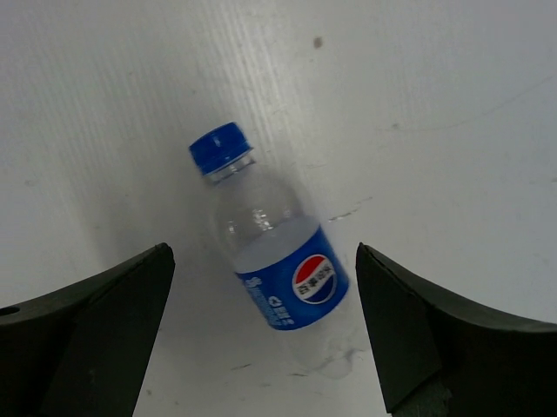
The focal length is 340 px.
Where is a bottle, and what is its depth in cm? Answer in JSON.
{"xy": [275, 243], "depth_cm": 17.9}
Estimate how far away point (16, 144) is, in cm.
20.2
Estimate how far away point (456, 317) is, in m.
0.071
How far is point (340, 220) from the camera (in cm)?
23.7
